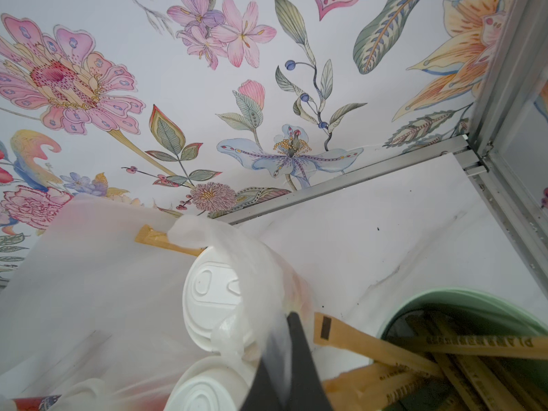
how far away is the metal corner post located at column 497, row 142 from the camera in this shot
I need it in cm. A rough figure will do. 31 centimetres
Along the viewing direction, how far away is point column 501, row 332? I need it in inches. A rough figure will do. 6 inches
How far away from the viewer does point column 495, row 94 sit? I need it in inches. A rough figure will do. 11 inches
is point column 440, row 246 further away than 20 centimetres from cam yes
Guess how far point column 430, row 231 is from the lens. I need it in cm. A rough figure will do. 30 centimetres
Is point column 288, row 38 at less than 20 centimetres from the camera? no
